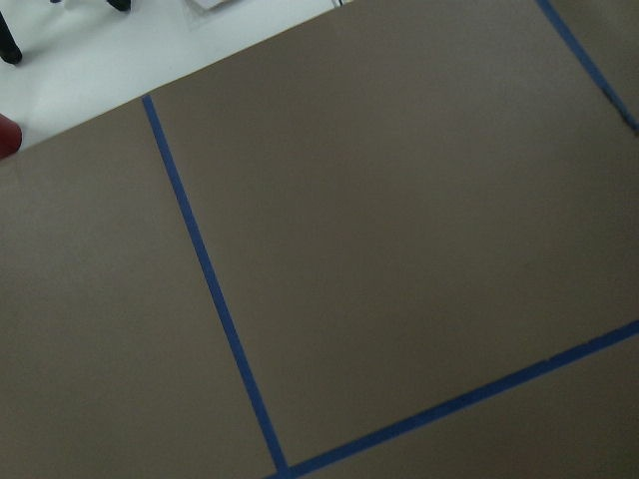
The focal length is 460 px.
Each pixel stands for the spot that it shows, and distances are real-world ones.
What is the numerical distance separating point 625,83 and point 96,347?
540mm

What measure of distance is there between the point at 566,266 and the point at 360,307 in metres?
0.17

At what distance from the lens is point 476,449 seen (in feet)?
1.20

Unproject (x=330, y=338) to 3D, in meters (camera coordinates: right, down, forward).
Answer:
(0.010, 0.084, 0.402)

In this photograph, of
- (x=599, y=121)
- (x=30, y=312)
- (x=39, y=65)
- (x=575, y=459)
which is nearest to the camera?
(x=575, y=459)

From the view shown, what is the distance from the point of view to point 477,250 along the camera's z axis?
40.2 centimetres

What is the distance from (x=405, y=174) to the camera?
0.43 meters

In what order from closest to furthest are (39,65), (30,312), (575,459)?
(575,459), (30,312), (39,65)

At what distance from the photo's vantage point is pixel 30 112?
62.7cm

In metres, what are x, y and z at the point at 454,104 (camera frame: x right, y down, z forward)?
(0.127, -0.130, 0.436)

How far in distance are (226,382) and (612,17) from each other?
0.49 m

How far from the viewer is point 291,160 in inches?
17.56

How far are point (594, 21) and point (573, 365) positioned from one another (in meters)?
0.32

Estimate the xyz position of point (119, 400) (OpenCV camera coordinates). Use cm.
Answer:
(-17.9, 14.2, 41.5)

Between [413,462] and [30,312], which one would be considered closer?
[413,462]

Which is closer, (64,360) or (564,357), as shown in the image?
(564,357)

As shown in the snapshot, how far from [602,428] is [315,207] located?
0.965ft

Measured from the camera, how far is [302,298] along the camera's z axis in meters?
0.41

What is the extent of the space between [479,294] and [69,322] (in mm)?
376

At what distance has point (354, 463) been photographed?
376 millimetres

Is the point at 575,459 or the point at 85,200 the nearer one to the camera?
the point at 575,459

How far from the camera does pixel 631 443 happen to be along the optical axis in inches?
13.83

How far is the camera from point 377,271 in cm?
41.0
